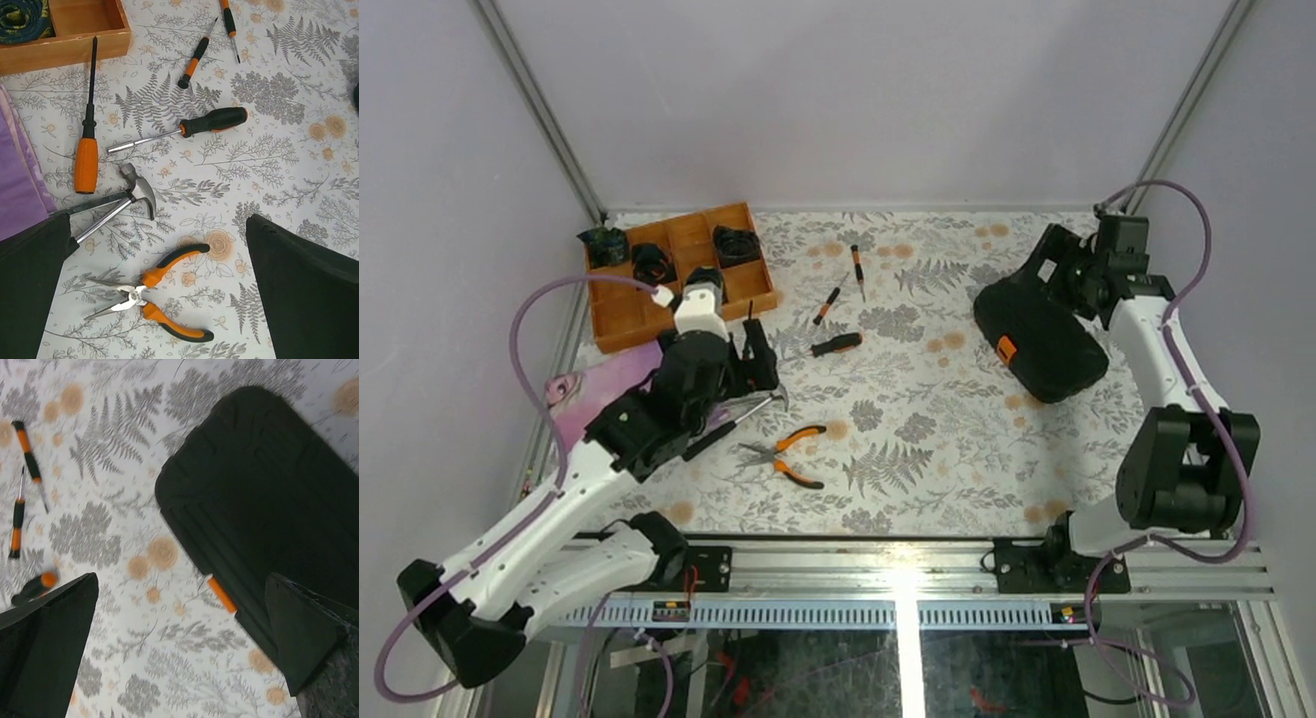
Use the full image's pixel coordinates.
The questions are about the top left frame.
[request] Give the depth of the black-handled screwdriver located at (211, 122) relative to the camera.
[reply] ~387 millimeters
[request] Give me the depth of the point at (1, 165).
[reply] ~300 millimeters
[request] Is the hammer located at (126, 200) at a shallower depth than the point at (300, 344)?
[reply] no
[request] Is the distance from the camera to the point at (232, 289) smaller than the distance from the camera to the wooden tray located at (36, 46)?
[reply] no
[request] What is the distance between the hammer located at (126, 200) and the black-handled screwdriver located at (211, 122), measured point to point?
[reply] ~151 millimeters
[request] I need to know: is the orange-handled screwdriver located at (88, 143) over 100 millimeters from the camera?
[reply] yes
